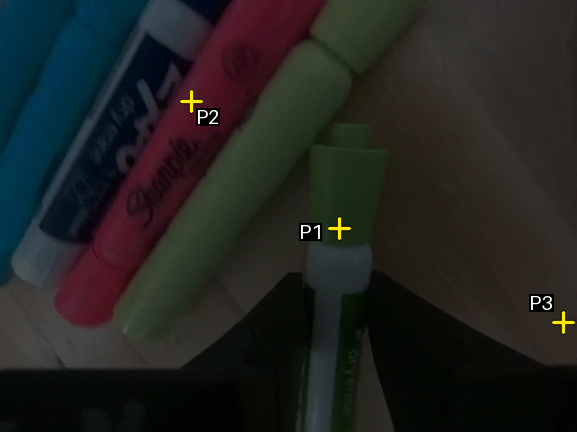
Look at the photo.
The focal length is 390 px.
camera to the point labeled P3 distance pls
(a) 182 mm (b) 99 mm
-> b
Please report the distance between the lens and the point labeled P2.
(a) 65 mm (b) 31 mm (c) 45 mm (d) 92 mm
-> d
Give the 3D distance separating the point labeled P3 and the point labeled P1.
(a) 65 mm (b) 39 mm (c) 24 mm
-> a
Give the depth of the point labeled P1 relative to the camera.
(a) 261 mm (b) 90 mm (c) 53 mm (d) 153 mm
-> b
